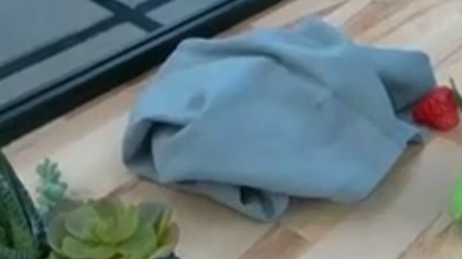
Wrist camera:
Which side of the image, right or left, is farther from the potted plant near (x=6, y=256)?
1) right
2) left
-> 1
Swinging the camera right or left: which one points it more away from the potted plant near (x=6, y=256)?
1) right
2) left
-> 1
